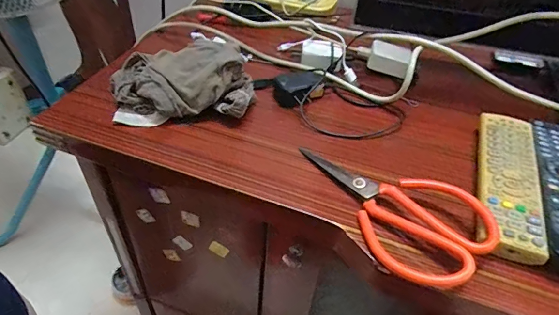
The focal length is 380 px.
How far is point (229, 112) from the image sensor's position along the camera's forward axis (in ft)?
1.43

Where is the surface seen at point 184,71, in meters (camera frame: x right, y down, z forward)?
(-0.111, -0.099, 0.440)

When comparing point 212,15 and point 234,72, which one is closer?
point 234,72

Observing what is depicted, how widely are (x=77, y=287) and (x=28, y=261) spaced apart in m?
0.21

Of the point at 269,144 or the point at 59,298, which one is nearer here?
the point at 269,144

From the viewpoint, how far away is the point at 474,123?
465 mm

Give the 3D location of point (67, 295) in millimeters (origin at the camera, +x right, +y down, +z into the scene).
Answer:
(-606, 394, 1046)

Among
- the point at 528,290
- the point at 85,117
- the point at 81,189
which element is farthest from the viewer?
the point at 81,189

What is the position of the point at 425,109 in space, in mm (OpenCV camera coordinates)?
(176, -58, 480)

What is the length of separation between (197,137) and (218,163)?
0.05 metres

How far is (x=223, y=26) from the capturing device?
0.67 metres

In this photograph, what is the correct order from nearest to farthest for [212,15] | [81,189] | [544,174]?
[544,174] < [212,15] < [81,189]

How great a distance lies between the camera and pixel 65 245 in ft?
3.88

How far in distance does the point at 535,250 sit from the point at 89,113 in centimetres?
46.1

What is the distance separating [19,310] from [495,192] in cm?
63.4

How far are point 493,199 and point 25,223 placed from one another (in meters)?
1.40

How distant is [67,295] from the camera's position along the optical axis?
3.433 feet

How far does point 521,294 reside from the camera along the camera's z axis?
311 millimetres

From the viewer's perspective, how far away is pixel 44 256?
1150mm

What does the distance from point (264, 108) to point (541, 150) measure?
0.985 ft

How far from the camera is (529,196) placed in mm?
356

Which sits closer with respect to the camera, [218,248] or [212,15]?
[218,248]

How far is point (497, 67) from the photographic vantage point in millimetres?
596
